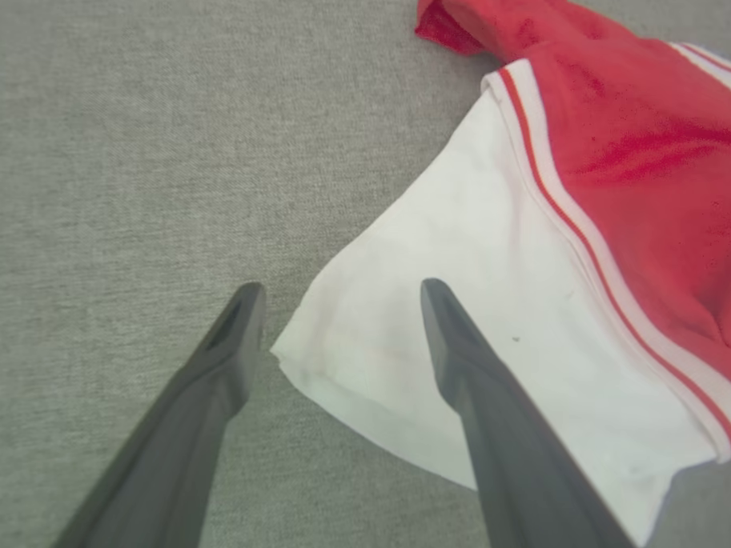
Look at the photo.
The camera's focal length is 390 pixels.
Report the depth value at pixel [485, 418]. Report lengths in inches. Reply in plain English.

The depth is 2.8 in.

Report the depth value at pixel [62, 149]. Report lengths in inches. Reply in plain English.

The depth is 5.6 in.

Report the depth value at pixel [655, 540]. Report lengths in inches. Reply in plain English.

The depth is 5.7 in.

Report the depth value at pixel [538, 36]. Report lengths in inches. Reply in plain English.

The depth is 5.7 in.

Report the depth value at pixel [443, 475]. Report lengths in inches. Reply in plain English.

The depth is 5.2 in.

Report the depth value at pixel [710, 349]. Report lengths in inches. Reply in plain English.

The depth is 5.3 in.

